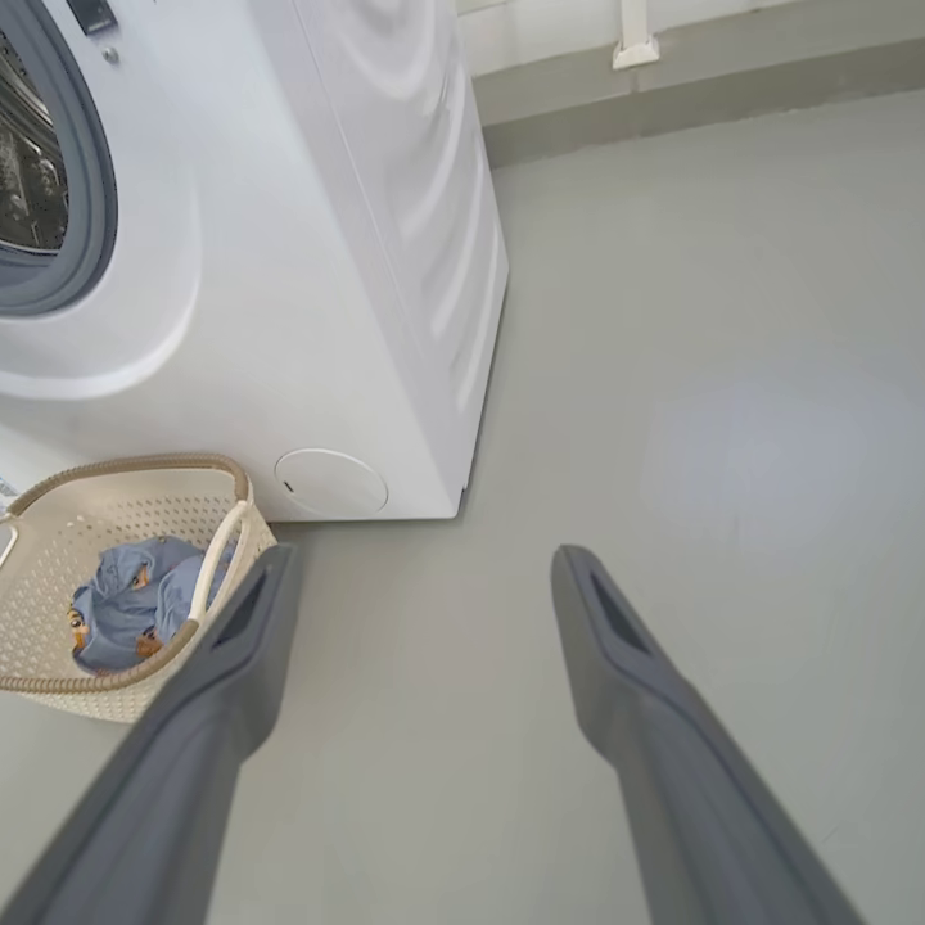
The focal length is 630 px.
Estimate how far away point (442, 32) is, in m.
0.569
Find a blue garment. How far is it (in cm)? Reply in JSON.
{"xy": [123, 612], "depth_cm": 56.4}
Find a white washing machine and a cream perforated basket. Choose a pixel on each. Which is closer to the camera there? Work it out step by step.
White washing machine: pixel (168, 184), depth ≈ 39.2 cm
Cream perforated basket: pixel (117, 502), depth ≈ 65.2 cm
Compare the depths: 39.2 < 65.2
Closer to the camera: white washing machine
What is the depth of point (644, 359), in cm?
69.2
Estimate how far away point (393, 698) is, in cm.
51.5
